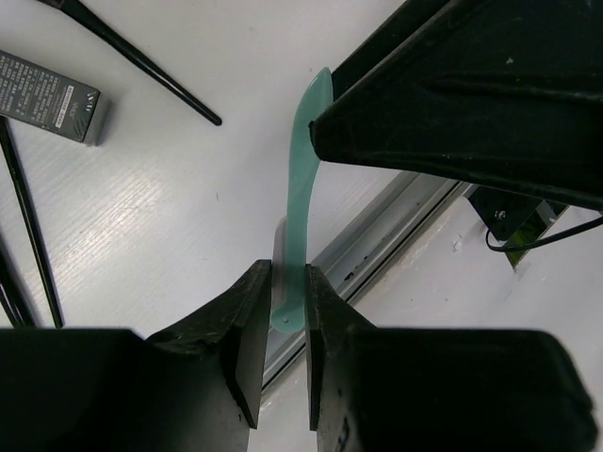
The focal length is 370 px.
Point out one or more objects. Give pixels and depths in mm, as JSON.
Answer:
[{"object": "mint-green stick", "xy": [300, 188], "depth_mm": 130}]

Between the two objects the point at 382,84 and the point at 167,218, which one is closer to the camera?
the point at 382,84

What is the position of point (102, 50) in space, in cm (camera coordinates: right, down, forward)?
(-16.0, -14.3, 29.3)

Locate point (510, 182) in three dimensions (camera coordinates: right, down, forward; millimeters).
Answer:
(54, -12, 96)

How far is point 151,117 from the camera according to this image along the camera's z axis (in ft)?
1.018

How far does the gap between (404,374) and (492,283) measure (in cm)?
46.0

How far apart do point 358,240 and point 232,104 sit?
0.186 metres

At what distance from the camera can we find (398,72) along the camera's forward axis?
9.1 cm

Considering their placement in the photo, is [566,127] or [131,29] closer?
[566,127]

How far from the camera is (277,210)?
35.2 centimetres

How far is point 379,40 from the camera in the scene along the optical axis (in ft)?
0.454

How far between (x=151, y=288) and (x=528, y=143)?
0.313 meters

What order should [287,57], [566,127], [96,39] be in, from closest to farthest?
[566,127], [96,39], [287,57]

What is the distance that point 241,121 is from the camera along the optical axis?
0.331 metres

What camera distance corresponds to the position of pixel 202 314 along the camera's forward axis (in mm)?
91

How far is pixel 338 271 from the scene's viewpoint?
0.394 metres

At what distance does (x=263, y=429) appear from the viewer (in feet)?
1.221
